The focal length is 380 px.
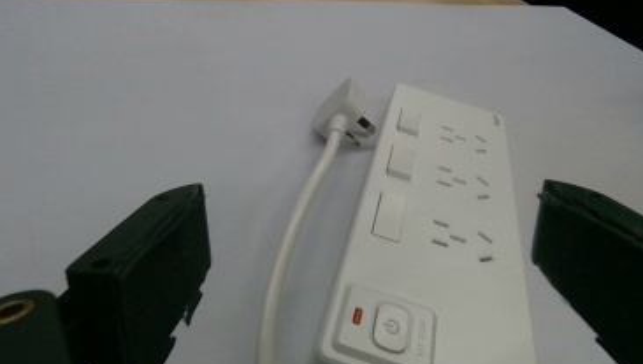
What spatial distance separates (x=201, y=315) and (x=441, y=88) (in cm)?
28.1

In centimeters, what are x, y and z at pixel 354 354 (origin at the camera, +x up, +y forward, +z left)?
(-6.3, 13.9, -1.2)

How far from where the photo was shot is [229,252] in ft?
0.620

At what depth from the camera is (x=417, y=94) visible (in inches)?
11.06

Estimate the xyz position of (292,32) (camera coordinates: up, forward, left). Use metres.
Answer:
(0.146, 0.371, 0.028)

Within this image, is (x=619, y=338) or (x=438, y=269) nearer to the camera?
(x=619, y=338)

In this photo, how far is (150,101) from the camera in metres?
0.260

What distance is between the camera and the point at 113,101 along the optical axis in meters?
0.254

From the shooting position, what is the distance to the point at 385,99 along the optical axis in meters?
0.315

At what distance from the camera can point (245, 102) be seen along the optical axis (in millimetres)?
278

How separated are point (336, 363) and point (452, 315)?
0.054m

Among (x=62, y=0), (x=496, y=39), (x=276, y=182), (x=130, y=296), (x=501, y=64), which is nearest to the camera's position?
(x=130, y=296)

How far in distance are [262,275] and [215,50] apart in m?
0.218

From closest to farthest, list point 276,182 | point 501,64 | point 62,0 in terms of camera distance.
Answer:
point 276,182
point 62,0
point 501,64

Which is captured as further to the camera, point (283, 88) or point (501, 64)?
point (501, 64)

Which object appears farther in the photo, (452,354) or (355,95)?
(355,95)

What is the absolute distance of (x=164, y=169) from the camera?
0.220 metres

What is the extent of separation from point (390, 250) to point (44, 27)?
1.052ft

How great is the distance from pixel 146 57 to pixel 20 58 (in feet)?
0.265

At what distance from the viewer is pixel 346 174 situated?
24.4 centimetres

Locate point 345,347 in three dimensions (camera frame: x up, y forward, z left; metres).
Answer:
(-0.060, 0.139, -0.009)

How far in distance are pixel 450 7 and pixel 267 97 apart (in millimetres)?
358

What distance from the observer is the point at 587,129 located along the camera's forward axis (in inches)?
13.41
